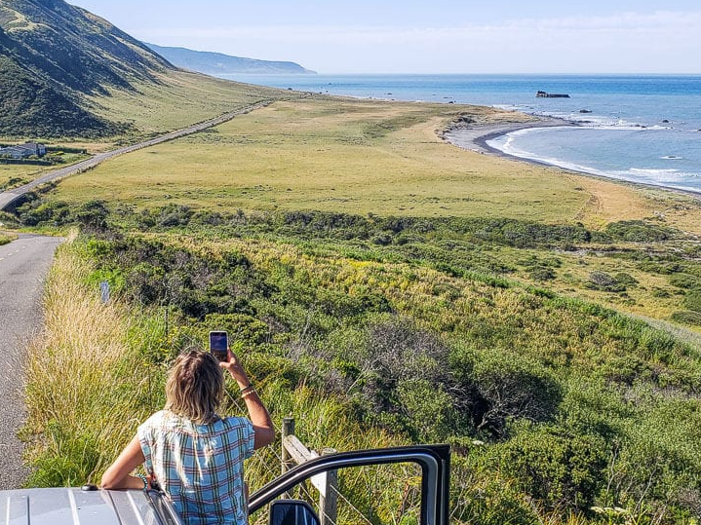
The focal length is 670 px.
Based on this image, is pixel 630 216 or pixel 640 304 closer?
pixel 640 304

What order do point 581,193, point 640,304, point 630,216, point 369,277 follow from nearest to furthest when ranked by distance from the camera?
point 369,277, point 640,304, point 630,216, point 581,193

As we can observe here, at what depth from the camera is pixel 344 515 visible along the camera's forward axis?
4156 millimetres

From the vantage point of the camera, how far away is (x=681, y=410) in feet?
39.8

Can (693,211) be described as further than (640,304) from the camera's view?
Yes

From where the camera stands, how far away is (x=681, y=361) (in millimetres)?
18814

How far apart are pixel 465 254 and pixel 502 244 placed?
22.4ft

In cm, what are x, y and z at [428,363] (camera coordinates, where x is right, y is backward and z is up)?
(139, -1183, -180)

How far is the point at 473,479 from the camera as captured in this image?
5.67 meters

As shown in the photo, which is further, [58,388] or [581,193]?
[581,193]

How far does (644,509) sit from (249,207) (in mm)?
50215

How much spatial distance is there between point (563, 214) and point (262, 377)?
162ft

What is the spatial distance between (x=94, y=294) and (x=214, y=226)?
1448 inches

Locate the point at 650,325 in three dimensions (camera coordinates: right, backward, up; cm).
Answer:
(1067, -2370, -225)

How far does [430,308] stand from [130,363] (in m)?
16.1

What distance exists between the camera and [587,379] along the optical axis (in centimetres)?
1596

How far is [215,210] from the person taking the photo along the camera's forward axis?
53.0 m

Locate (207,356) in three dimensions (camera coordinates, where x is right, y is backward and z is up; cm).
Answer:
(-60, -278, -40)

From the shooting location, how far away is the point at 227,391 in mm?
5936

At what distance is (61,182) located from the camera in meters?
62.1

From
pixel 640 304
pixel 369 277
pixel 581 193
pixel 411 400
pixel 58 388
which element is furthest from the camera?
pixel 581 193

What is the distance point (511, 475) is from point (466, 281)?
19.1m

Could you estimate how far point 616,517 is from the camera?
5.69 metres
